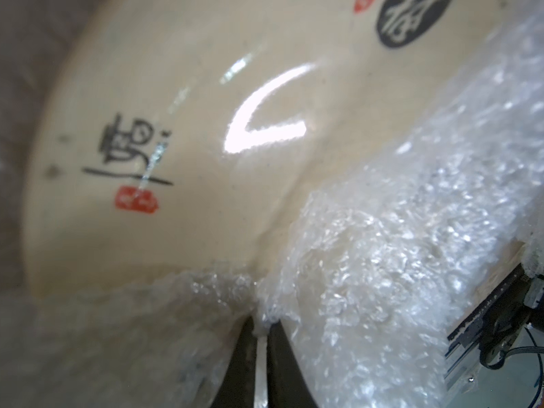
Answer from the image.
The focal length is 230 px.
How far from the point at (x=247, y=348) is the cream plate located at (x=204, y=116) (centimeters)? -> About 7 centimetres
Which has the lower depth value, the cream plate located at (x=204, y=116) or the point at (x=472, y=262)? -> The cream plate located at (x=204, y=116)
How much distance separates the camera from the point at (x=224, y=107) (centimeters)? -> About 6 centimetres
